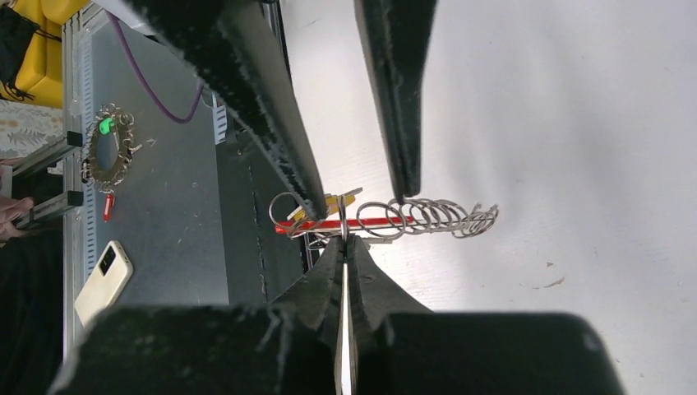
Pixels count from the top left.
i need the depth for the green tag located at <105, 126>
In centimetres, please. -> 67.3 cm.
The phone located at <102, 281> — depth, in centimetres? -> 62.8 cm.
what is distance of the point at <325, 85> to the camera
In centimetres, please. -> 44.0 cm.
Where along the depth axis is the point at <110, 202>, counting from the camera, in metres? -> 0.651 m.
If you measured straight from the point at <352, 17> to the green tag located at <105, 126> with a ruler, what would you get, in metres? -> 0.536 m.
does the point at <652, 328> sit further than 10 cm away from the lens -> Yep.
